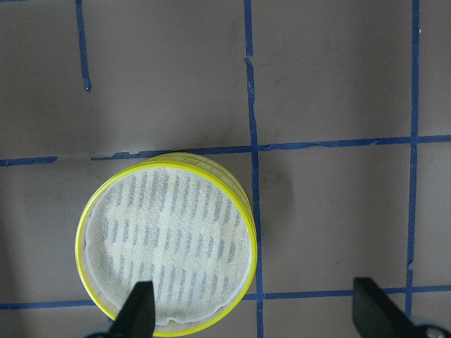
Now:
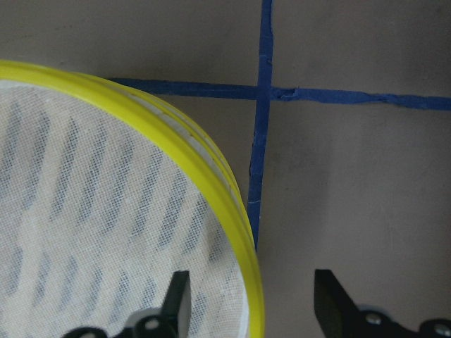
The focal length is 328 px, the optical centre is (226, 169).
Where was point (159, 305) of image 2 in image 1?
[216, 247]
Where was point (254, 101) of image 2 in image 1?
[250, 153]
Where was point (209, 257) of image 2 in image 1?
[234, 225]
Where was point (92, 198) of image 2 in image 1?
[186, 204]
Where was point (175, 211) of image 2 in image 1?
[219, 207]
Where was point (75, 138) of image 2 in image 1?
[178, 182]
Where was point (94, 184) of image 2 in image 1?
[186, 199]
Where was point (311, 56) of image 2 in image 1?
[275, 128]
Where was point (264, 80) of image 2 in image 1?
[254, 142]
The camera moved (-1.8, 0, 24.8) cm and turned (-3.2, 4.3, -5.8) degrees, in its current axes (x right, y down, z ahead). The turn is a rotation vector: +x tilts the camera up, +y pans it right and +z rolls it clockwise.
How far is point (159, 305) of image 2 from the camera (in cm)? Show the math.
Same point in image 1: (216, 247)
Lens distortion: small
Without the rotation = (216, 247) rotated by (3.2, -4.3, 5.8) degrees = (185, 226)
Shift in y = 226 - 305 = -79 px
Pixels from centre = 226 - 169 = 57 px
Depth = (focal length * move down - pixels from centre * move ahead) / shift = (328 * 0 - 57 * 24.8) / (-79) = (0 - 1413.6) / (-79) = -1413.6 / (-79) = 17.9 cm
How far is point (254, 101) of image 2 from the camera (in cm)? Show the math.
Same point in image 1: (250, 153)
Lens distortion: small
Without the rotation = (250, 153) rotated by (3.2, -4.3, 5.8) degrees = (228, 136)
Shift in y = 136 - 101 = 35 px
Pixels from centre = 136 - 169 = -33 px
Depth = (focal length * move down - pixels from centre * move ahead) / shift = (328 * 0 - (-33) * 24.8) / 35 = (0 - (-818.4)) / 35 = 818.4 / 35 = 23.4 cm
